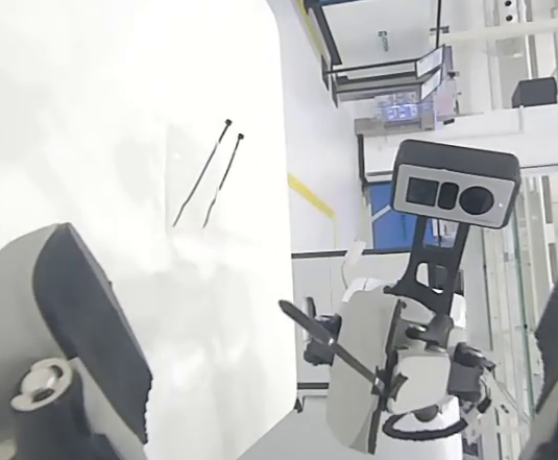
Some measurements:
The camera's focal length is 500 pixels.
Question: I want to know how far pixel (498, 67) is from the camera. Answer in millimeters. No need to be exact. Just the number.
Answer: 4516

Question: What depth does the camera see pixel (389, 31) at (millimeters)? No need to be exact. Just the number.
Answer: 3610

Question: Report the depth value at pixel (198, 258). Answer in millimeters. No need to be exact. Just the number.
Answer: 446

